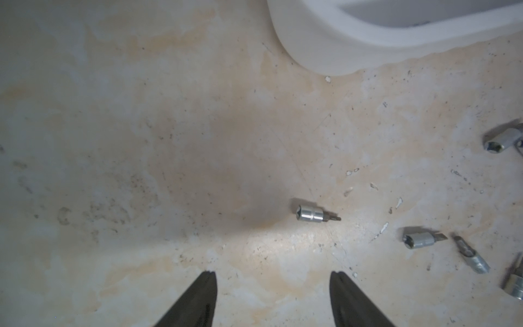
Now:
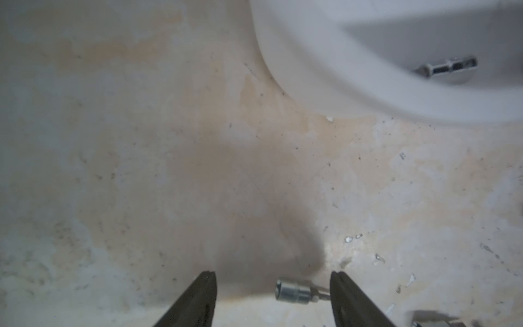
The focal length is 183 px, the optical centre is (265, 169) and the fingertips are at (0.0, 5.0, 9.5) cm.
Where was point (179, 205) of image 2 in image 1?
[220, 155]
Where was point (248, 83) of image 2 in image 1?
[265, 57]
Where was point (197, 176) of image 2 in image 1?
[232, 132]
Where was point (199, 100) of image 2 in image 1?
[231, 73]
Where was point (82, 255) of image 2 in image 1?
[151, 199]
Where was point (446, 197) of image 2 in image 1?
[421, 134]
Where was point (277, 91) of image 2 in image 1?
[287, 62]
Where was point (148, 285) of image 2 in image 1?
[201, 219]
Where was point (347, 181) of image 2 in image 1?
[344, 127]
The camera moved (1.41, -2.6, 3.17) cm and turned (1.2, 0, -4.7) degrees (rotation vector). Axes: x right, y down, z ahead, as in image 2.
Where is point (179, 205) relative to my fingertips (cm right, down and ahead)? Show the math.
Same point in image 1: (220, 155)
Lens distortion: small
Corrected for the turn = (220, 155) rotated by (-1.2, 0, 4.7) degrees = (221, 155)
Disparity in y = 155 − 205 = -50 px
Pixels from centre = 155 − 169 = -14 px
Depth = (focal length × move down − pixels from centre × move ahead) / disparity = (183 × (-2.6) − (-14) × 3.17) / (-50) = (-475.8 − (-44.38)) / (-50) = -431.42 / (-50) = 8.6 cm
Right of the camera = (x − centre x) × depth / focal length = (179 − 265) × 8.6 / 183 = -4.0 cm
Down from the camera = (y − centre y) × depth / focal length = (205 − 169) × 8.6 / 183 = 1.7 cm
From the fingertips = (right, down, depth) − fingertips = (-4.0, 1.7, 8.6) − (0.0, 5.0, 9.5) = (-4.0, -3.3, -0.9) cm
Between the fingers? no
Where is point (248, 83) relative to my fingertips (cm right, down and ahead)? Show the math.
Same point in image 1: (265, 57)
Lens distortion: small
Corrected for the turn = (265, 57) rotated by (-1.2, 0, 4.7) degrees = (274, 63)
Disparity in x = 274 − 248 = 26 px
Pixels from centre = 274 − 265 = 9 px
Depth = (focal length × move right − pixels from centre × move ahead) / disparity = (183 × 1.41 − 9 × 3.17) / 26 = (258.03 − 28.53) / 26 = 229.5 / 26 = 8.8 cm
Right of the camera ≈ -0.8 cm
Down from the camera ≈ -3.9 cm
From the fingertips = (right, down, depth) − fingertips = (-0.8, -3.9, 8.8) − (0.0, 5.0, 9.5) = (-0.8, -8.9, -0.7) cm
Between the fingers? no
